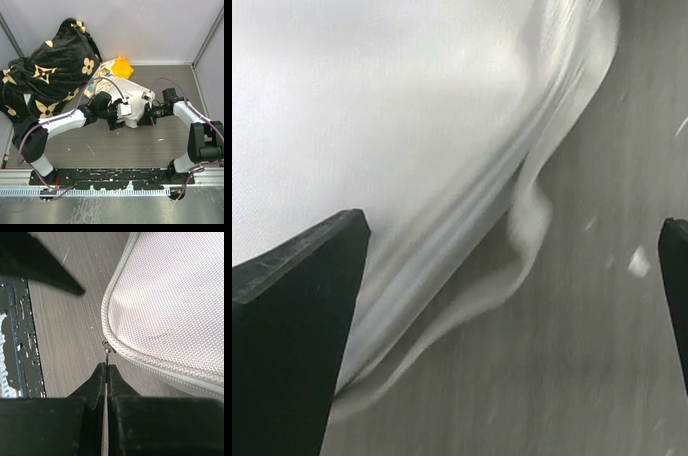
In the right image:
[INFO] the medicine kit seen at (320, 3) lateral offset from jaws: left by 0.061 meters
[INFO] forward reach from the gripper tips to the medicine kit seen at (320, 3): 0.067 meters
